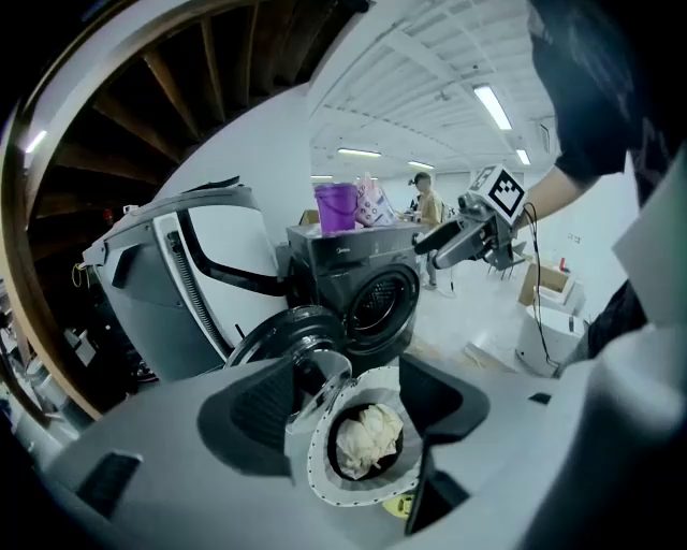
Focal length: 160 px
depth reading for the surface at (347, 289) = 0.60 m
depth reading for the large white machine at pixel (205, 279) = 0.43 m
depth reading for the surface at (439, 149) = 3.15 m
